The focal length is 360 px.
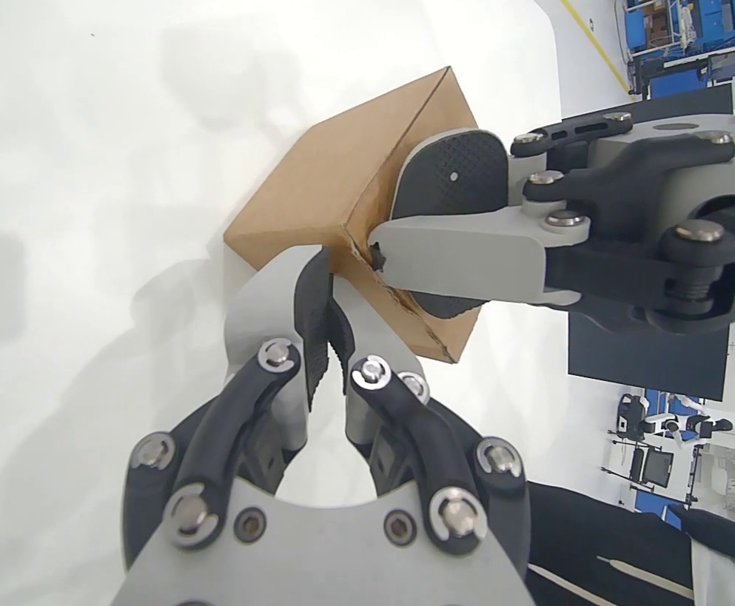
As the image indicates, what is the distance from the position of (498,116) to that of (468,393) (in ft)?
0.896

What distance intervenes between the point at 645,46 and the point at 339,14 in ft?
24.448

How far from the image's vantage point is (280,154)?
0.566 feet

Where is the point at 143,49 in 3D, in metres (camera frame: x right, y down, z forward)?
(-0.088, -0.100, 0.120)

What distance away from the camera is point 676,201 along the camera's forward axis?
76 mm

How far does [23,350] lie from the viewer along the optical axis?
10.1 centimetres

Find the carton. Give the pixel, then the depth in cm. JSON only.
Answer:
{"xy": [337, 180], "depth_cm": 12.8}

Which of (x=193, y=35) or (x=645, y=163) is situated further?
(x=193, y=35)

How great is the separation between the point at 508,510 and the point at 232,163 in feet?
0.521

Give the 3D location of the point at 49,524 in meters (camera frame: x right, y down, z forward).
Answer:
(-0.110, 0.079, 0.109)

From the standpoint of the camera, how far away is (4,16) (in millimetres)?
87

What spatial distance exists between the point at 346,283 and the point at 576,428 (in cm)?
447.4

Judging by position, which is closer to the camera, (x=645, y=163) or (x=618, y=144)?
(x=645, y=163)

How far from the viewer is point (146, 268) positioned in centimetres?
12.9

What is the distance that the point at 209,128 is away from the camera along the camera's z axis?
0.471 feet

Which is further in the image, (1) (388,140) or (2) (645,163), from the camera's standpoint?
(1) (388,140)

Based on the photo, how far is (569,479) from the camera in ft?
12.526

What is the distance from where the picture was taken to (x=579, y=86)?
3.242 metres
